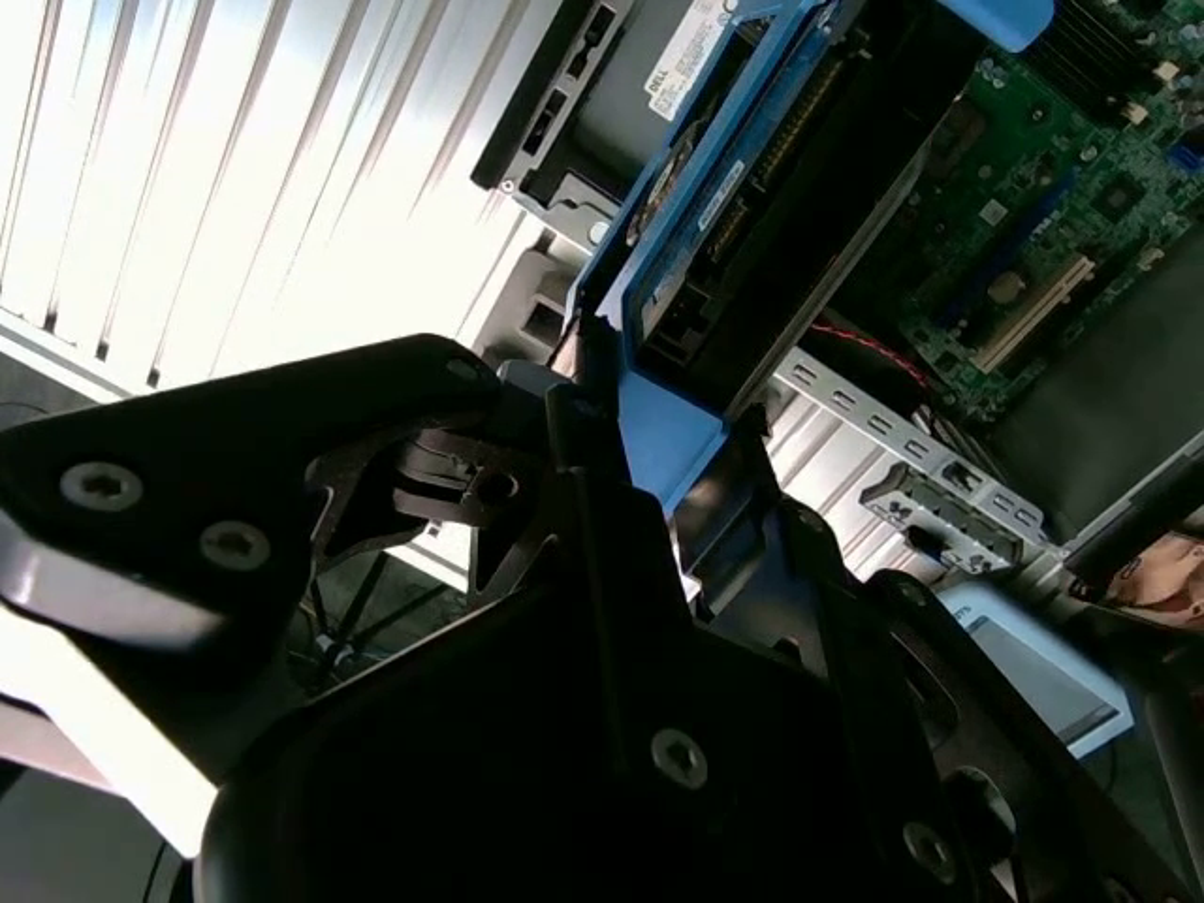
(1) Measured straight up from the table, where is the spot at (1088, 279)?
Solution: Its height is 25 millimetres.
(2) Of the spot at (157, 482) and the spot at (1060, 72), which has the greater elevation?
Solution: The spot at (157, 482) is higher.
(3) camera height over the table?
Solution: The camera is at 484 millimetres.
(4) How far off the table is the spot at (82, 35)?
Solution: Its height is 0 millimetres.
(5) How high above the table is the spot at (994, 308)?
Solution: Its height is 20 millimetres.
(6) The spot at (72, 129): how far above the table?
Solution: Its height is 0 millimetres.
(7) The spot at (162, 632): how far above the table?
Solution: It's 439 millimetres up.
